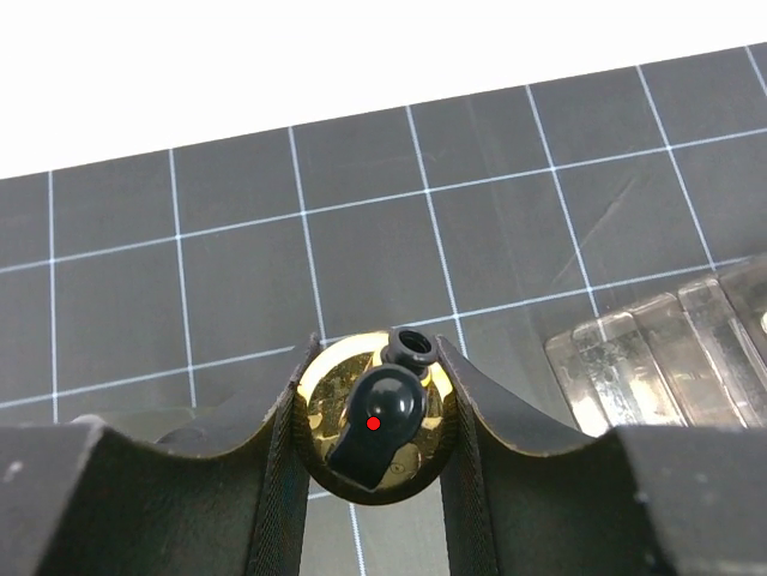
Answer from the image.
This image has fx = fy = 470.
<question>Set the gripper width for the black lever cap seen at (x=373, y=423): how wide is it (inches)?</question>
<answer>0.5 inches</answer>
